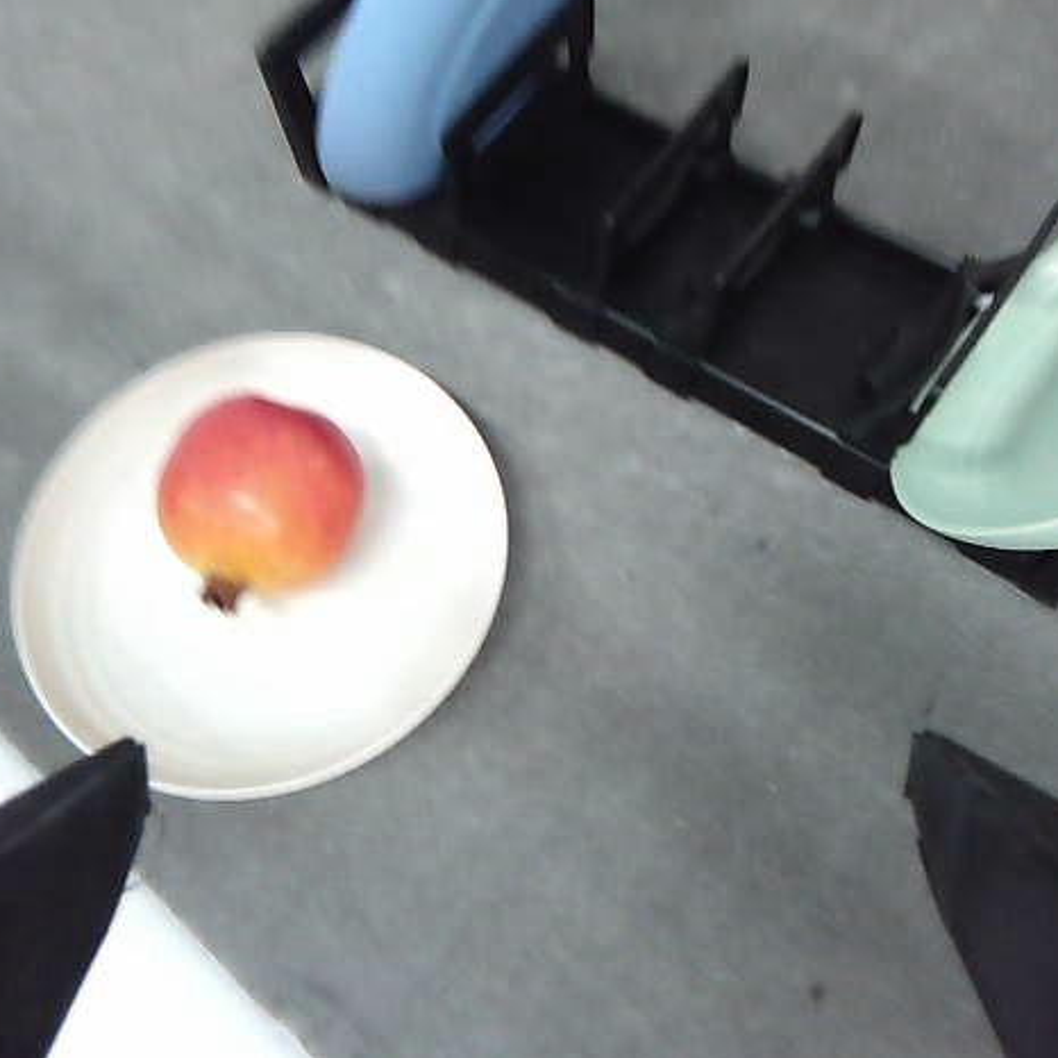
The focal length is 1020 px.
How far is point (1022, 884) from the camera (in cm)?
9.6
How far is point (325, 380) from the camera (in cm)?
46.0
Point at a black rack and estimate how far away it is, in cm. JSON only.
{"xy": [673, 232], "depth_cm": 48.3}
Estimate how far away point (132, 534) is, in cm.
44.4
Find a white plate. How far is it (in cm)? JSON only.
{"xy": [269, 698], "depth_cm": 41.5}
